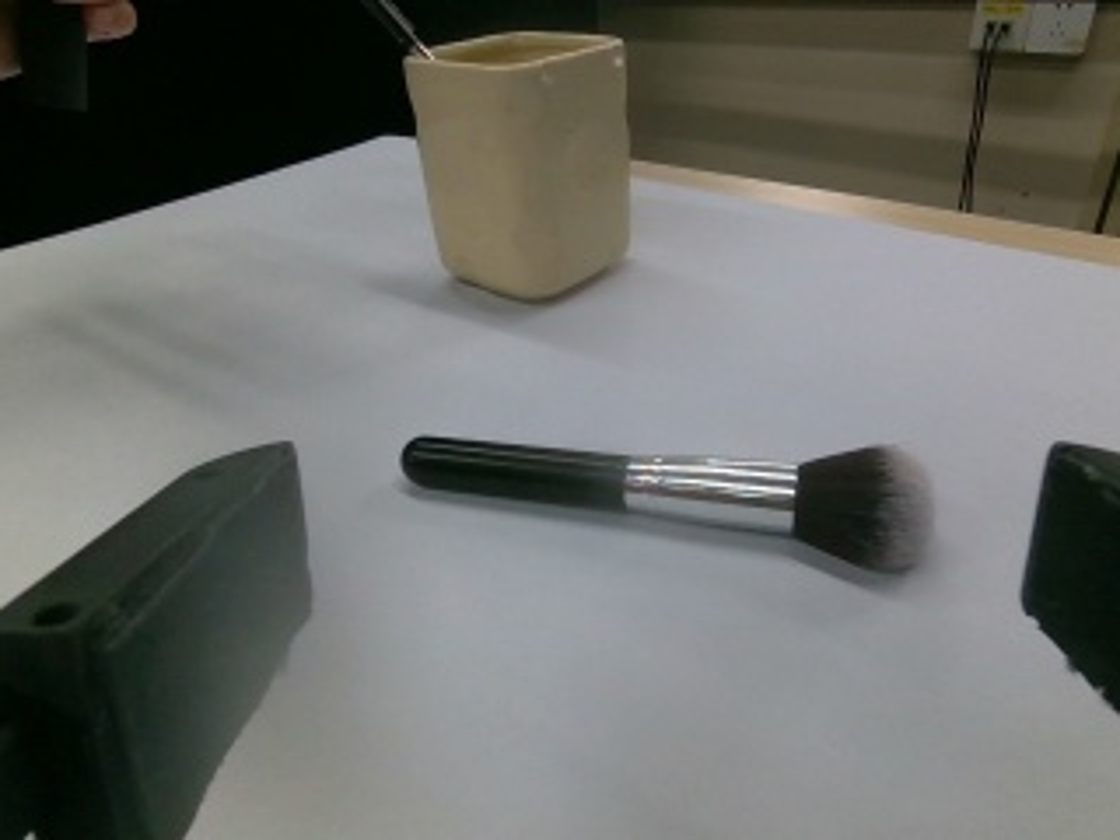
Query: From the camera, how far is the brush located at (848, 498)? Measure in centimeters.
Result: About 20.9 centimeters
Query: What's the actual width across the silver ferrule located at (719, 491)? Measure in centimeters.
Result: About 1.8 centimeters
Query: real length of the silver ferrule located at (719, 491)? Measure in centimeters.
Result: About 4.8 centimeters
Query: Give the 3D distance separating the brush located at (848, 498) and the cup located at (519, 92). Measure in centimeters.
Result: About 21.2 centimeters
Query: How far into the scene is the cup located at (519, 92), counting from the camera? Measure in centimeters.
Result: About 31.1 centimeters
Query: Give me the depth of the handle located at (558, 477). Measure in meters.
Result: About 0.239 meters
